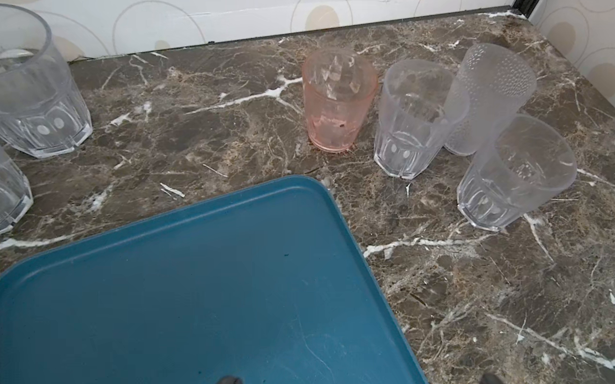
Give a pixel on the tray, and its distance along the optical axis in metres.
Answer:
[122,322], 0.263 metres

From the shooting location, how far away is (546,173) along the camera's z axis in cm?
28.6

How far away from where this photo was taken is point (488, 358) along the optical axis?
0.849 ft

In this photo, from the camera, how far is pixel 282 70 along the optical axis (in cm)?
43.2

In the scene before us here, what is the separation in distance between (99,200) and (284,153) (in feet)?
0.563

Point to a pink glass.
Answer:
(337, 96)

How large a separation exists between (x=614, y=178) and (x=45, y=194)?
0.634 metres

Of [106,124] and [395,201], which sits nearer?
[395,201]

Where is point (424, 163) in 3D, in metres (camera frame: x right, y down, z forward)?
(0.126, -0.028, 0.335)

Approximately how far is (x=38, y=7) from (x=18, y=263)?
268 millimetres

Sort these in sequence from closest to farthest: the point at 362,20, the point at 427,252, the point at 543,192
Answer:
the point at 543,192, the point at 427,252, the point at 362,20

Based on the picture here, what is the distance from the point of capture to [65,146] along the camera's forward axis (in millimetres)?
343

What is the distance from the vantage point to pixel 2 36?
321 mm

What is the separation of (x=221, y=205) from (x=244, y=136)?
0.289 ft

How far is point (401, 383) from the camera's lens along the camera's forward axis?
0.243 meters

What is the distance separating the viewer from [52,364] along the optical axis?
249 mm

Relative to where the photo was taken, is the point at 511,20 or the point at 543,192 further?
the point at 511,20

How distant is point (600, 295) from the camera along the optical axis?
0.956 feet

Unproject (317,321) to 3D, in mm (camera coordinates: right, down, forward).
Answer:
(10, 101, 266)
